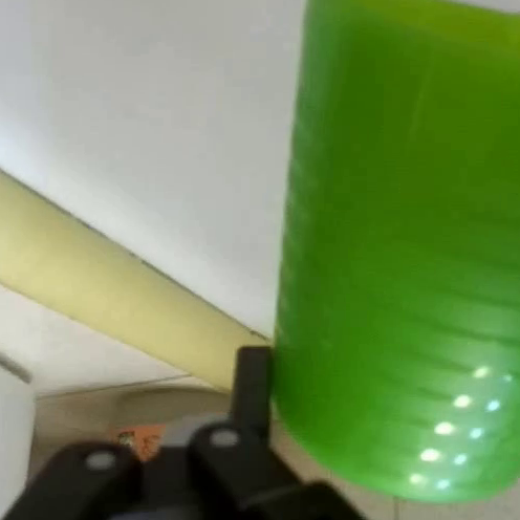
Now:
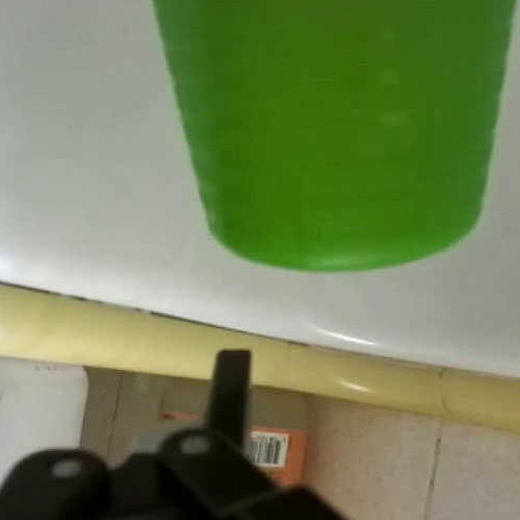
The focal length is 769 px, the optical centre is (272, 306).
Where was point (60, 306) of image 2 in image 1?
[67, 232]
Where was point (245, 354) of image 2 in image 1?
on the gripper
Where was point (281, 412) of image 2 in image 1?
hidden
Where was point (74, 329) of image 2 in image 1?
[78, 262]
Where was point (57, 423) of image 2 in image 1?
[9, 436]
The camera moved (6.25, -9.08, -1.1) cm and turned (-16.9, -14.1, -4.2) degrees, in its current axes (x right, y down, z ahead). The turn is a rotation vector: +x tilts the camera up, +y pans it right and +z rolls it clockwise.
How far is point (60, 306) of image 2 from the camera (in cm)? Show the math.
Match in image 1: (67, 232)
Lens distortion: small
With the camera's turn undone = (67, 232) rotated by (16.9, 14.1, 4.2) degrees = (269, -14)
Shift in y = -14 - 306 = -320 px
Pixels from centre = -14 - 306 = -320 px
Depth = (focal length · move down - pixels from centre · move ahead) / shift = (769 · (-9.08) - (-320) · (-1.1)) / (-320) = (-6982.52 - 352) / (-320) = -7334.52 / (-320) = 22.9 cm
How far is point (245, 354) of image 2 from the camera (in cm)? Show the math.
Match in image 1: it moves with the camera, so can't triangulate
Depth ≈ 15.5 cm
